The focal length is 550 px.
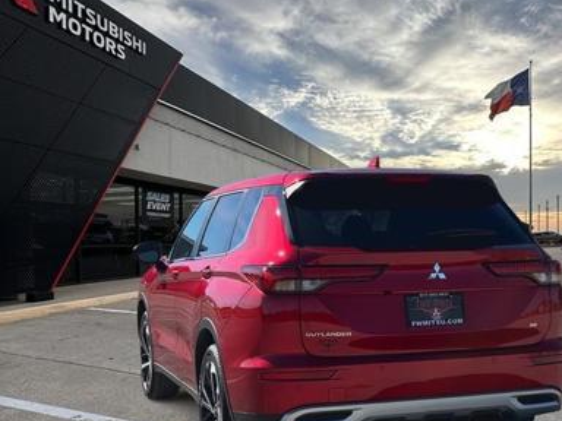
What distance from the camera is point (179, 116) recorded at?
1903 centimetres

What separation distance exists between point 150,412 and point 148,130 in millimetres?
13572

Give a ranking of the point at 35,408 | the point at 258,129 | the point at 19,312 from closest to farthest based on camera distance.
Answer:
the point at 35,408, the point at 19,312, the point at 258,129

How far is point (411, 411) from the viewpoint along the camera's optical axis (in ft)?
8.55

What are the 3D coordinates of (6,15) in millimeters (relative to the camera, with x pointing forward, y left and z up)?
(10984, 4889, 3495)

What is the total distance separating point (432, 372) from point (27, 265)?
10727mm

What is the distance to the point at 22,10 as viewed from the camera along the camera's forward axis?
1132 cm

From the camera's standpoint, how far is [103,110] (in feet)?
44.8

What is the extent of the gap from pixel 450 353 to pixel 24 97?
10888mm

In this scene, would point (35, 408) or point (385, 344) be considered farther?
point (35, 408)

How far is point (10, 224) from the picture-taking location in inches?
449

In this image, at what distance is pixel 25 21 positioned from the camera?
11.4m

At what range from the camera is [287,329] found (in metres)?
2.62

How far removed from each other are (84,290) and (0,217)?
3.60 meters

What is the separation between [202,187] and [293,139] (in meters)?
12.7

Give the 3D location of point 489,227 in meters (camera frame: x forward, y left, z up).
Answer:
(2.94, -1.16, -0.09)

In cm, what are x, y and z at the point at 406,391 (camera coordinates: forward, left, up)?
(262, -62, -90)

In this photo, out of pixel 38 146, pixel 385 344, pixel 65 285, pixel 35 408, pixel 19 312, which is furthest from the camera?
pixel 65 285

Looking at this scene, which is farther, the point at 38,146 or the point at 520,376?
the point at 38,146

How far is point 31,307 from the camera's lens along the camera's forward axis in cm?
1049

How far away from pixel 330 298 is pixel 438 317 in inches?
22.4

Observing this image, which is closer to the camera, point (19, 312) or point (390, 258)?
point (390, 258)

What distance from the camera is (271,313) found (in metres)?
2.65
